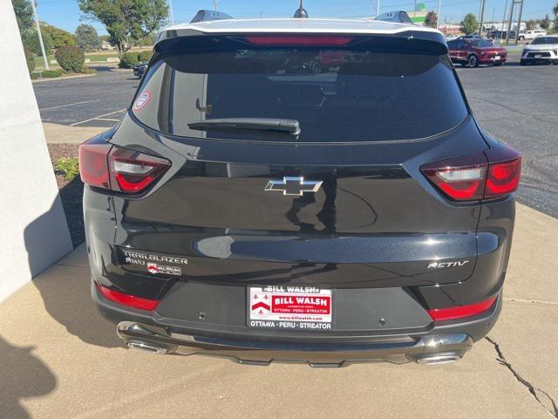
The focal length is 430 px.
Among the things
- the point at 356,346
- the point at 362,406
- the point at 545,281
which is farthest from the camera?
the point at 545,281

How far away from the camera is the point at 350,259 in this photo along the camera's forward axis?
1.74 meters

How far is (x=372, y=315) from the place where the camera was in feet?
5.97

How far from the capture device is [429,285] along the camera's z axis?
5.86 feet

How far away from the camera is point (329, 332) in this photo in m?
1.85

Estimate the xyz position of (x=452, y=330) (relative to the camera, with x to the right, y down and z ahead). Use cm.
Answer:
(75, 52, 188)

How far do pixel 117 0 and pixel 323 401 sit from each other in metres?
52.1

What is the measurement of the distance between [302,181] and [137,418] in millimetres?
1526

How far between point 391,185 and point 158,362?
1791 millimetres

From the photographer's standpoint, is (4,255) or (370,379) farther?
(4,255)

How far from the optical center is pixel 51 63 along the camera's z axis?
55.0 meters

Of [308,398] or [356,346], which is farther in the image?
[308,398]

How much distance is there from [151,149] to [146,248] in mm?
418

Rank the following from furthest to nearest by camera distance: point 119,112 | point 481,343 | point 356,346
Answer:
1. point 119,112
2. point 481,343
3. point 356,346

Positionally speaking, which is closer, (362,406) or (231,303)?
(231,303)

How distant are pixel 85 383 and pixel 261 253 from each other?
57.4 inches

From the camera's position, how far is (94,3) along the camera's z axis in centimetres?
4534

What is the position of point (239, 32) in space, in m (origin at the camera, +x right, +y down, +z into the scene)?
(-0.18, -0.79, 1.93)

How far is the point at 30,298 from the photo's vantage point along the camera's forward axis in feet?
10.6

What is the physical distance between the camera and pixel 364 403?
2.30 m

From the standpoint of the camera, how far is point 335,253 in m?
1.75

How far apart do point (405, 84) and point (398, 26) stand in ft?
1.30

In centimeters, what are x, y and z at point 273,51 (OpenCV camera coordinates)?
(-3, -72, 196)
